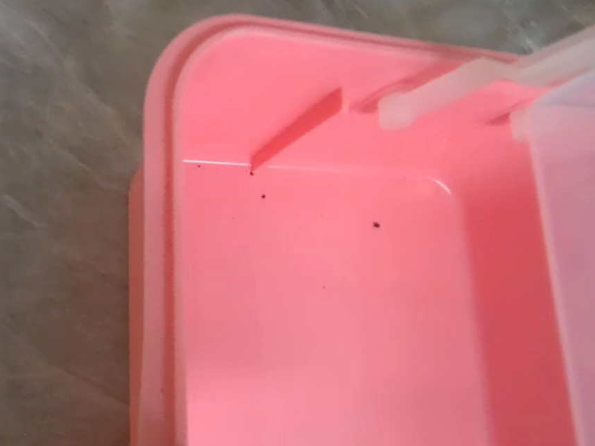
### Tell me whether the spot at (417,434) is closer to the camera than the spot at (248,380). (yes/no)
No

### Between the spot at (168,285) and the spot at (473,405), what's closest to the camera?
Between the spot at (473,405) and the spot at (168,285), the nearer to the camera turns out to be the spot at (168,285).

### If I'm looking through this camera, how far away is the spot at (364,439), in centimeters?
The camera sees the spot at (364,439) at a depth of 17.7cm.

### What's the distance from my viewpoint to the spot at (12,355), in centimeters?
Along the camera's viewing axis, the spot at (12,355) is 12.6cm out.

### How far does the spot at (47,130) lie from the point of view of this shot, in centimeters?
From the viewpoint of this photo, the spot at (47,130) is 14.2cm away.

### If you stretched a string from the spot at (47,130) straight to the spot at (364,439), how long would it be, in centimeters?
The spot at (47,130) and the spot at (364,439) sit about 14.8cm from each other.

